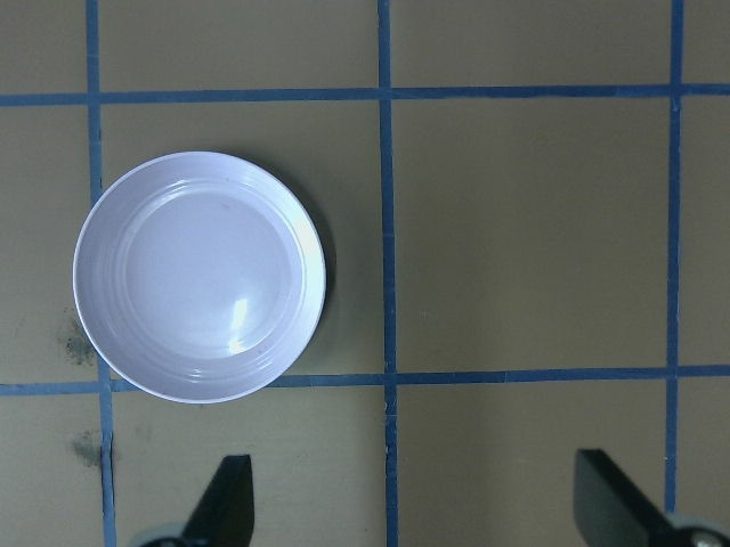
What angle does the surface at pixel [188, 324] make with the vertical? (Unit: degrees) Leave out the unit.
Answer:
89
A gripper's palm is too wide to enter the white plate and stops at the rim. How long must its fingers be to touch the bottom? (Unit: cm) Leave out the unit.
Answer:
2.4
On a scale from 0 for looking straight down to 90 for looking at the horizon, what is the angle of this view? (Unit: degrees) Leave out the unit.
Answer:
3
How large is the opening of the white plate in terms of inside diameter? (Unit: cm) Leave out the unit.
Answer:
17.9
